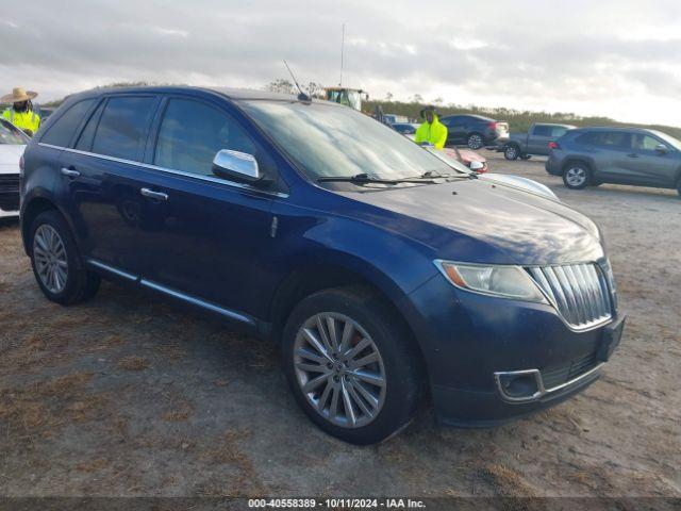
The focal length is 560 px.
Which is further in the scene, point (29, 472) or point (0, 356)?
point (0, 356)

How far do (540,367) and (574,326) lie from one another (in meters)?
0.27

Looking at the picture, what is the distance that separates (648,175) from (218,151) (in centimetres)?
1345

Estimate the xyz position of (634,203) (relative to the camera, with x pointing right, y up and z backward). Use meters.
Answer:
(6.54, 1.15, -12.38)

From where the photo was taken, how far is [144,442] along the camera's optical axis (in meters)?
2.81

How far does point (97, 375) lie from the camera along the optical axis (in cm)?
349

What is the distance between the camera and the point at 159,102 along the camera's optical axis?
385 centimetres

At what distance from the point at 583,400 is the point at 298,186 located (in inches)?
84.4

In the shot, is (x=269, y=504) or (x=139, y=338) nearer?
(x=269, y=504)

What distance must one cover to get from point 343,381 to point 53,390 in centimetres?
177

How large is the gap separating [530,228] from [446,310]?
2.53 feet

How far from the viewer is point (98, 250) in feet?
13.6

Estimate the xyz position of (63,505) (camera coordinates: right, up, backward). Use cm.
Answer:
(-117, -105, -235)

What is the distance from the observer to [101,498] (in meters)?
2.40

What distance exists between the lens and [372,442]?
9.05 feet

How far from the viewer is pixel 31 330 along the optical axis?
417 cm

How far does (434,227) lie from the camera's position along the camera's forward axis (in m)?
2.63

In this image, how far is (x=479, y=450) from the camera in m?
2.87

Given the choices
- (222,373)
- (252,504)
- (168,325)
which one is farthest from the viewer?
(168,325)

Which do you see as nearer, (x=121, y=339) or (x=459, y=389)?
(x=459, y=389)

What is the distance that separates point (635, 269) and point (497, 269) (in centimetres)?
483

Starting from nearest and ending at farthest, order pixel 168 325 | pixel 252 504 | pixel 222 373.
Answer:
pixel 252 504 → pixel 222 373 → pixel 168 325

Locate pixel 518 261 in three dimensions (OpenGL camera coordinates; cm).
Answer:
(81, -3, -253)
